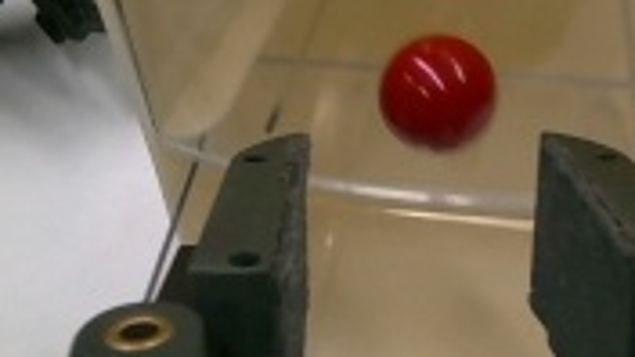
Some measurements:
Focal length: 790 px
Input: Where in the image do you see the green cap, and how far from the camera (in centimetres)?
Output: I don't see the green cap anywhere in the frame.
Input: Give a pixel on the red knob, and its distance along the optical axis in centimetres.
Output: (441, 91), 12.5 cm
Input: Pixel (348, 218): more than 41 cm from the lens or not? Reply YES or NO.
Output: NO.
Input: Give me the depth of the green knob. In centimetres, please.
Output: I can't see the green knob here.
